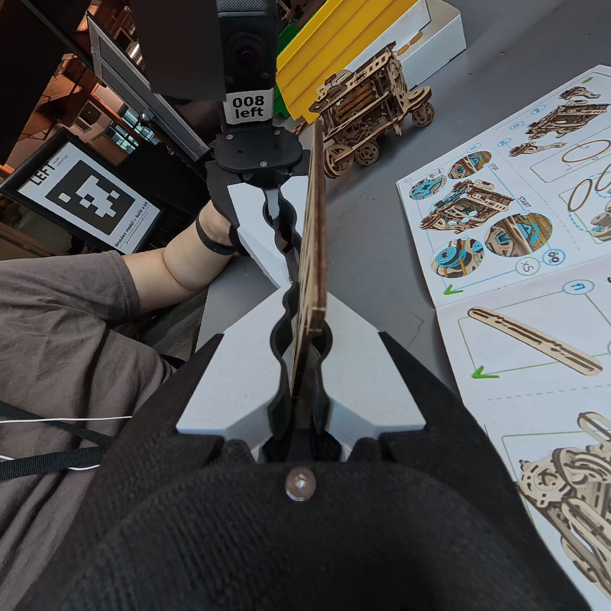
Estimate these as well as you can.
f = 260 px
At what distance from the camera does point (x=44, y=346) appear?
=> 30.2cm
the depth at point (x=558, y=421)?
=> 10.2cm
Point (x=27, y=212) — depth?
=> 461.5cm
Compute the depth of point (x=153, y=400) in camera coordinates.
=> 7.1cm
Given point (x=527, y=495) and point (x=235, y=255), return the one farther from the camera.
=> Point (x=235, y=255)
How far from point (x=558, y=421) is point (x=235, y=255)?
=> 40.8cm
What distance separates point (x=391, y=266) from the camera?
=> 20.4cm
